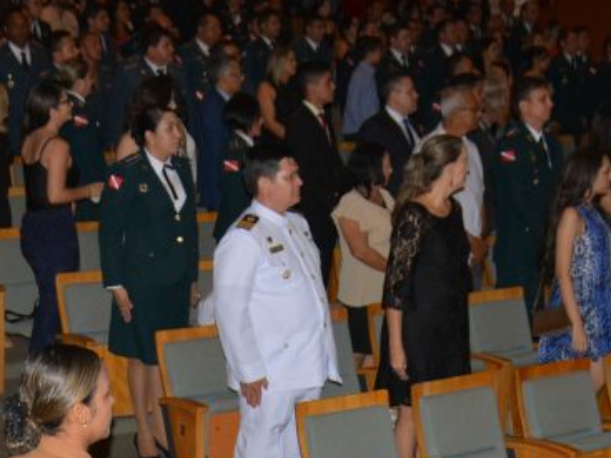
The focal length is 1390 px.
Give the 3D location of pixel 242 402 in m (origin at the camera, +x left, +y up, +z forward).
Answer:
(0.23, -0.62, 5.00)

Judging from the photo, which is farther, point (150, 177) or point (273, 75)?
point (273, 75)

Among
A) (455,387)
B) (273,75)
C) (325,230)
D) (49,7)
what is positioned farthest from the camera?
(49,7)

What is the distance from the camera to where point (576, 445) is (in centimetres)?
531

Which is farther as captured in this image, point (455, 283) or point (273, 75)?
point (273, 75)

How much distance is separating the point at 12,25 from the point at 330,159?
3043mm

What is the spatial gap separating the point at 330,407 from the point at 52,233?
1839mm

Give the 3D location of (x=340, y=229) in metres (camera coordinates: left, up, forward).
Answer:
(-0.15, 0.00, 5.92)

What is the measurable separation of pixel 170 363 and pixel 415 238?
42.0 inches

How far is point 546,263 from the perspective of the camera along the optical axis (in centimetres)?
608

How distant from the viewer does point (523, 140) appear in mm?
7032

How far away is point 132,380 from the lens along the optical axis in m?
5.67

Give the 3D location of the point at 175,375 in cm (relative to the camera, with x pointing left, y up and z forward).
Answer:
(50, -56, 530)

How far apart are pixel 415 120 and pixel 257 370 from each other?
23.2 ft

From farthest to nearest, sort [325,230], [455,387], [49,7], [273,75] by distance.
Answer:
[49,7], [273,75], [325,230], [455,387]

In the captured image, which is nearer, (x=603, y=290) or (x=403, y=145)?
(x=603, y=290)

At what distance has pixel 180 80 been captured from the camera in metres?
9.25

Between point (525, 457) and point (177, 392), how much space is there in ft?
4.34

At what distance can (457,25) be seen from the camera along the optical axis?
488 inches

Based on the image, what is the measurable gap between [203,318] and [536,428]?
4.61 feet

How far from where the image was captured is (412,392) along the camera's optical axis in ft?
16.4

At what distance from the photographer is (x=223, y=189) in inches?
265

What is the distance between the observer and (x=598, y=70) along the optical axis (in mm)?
12550
